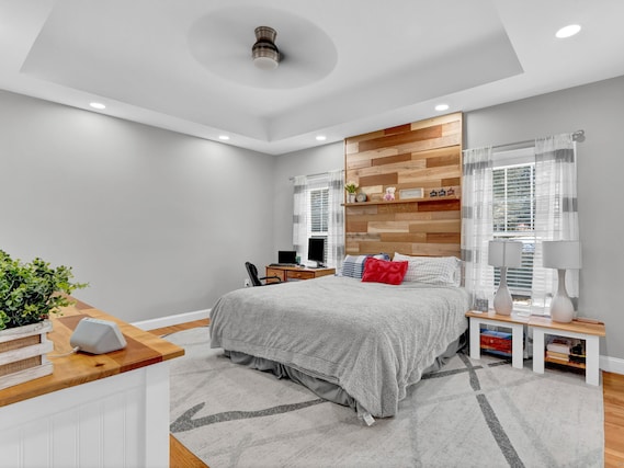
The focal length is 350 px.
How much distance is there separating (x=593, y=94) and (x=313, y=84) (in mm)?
2818

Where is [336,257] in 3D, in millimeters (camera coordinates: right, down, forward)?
(368, 344, 5170)

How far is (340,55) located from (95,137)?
2.96 meters

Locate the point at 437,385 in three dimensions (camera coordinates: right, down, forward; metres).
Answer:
(1.03, 1.24, 2.81)

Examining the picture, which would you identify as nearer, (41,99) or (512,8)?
(512,8)

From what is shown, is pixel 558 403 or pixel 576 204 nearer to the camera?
pixel 558 403

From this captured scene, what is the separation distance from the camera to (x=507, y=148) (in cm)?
367

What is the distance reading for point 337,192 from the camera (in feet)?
17.1

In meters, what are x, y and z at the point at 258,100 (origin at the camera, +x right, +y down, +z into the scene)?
(-0.70, -1.75, 4.56)

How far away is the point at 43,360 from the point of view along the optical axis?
106 cm

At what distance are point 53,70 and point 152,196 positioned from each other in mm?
1688

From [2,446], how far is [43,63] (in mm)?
3580

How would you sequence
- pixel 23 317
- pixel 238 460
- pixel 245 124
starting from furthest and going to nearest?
pixel 245 124
pixel 238 460
pixel 23 317

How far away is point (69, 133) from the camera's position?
155 inches

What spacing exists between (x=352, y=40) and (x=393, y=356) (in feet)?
8.82

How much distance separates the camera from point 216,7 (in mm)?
2664

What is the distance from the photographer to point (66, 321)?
1665 mm

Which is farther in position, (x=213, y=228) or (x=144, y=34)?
(x=213, y=228)

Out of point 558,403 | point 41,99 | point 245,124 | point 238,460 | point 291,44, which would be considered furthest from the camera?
point 245,124

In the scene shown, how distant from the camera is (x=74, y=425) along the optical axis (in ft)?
3.52

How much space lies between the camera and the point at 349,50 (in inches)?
129

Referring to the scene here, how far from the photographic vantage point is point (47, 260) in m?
3.85

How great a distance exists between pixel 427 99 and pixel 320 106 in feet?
4.85
